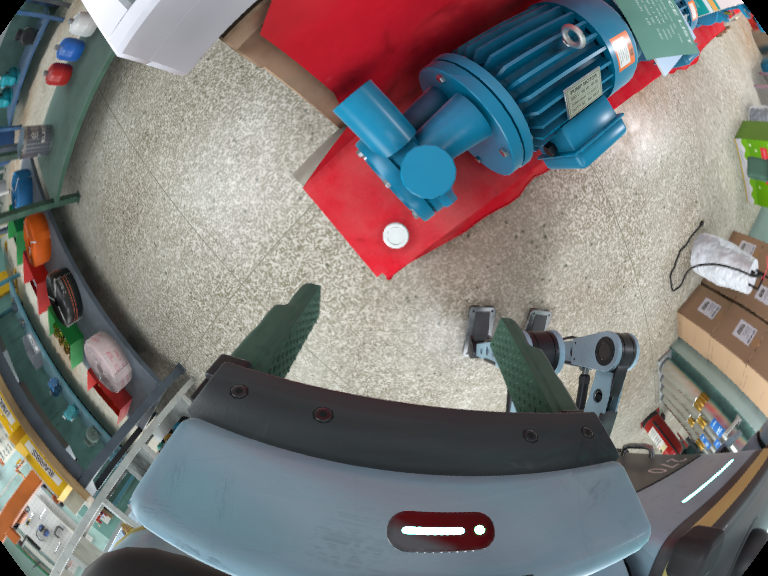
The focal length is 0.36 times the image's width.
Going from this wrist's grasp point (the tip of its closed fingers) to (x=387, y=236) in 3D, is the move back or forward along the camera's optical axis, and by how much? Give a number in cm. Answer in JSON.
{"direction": "forward", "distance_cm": 36.0}

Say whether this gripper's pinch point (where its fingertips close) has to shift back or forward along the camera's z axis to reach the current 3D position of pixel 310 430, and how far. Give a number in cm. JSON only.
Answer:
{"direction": "back", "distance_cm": 10.0}

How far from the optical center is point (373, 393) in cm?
104.9

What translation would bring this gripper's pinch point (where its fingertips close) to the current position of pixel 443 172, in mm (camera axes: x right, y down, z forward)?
(46, -135, 111)

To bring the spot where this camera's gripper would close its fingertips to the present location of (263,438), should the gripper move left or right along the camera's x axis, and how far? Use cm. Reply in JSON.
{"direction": "left", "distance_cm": 3.9}

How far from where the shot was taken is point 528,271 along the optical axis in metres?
0.832

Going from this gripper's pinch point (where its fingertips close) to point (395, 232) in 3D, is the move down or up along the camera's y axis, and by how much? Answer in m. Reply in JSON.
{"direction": "up", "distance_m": 0.119}

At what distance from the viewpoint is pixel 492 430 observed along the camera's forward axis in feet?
0.186

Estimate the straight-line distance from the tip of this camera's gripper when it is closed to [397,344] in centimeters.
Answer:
82.6

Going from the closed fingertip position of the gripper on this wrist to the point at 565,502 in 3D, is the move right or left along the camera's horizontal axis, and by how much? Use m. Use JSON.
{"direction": "right", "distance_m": 0.023}

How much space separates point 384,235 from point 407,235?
4.3cm

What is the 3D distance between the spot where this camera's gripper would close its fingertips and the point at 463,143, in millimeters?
247

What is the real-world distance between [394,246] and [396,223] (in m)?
0.044

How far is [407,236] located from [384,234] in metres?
0.043

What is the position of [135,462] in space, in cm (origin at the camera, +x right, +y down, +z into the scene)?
(-125.1, 87.9, 78.5)

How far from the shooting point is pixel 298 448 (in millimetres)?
46

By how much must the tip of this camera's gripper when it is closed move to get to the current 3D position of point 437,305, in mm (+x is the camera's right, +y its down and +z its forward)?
(161, 41, 743)

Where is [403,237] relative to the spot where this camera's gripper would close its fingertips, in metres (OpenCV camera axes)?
(0.022, -0.111, 0.359)

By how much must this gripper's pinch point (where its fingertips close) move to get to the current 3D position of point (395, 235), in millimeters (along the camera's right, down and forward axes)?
(7, -114, 359)

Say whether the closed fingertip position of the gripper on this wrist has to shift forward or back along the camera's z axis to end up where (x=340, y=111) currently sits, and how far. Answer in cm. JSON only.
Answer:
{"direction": "forward", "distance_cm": 10.9}
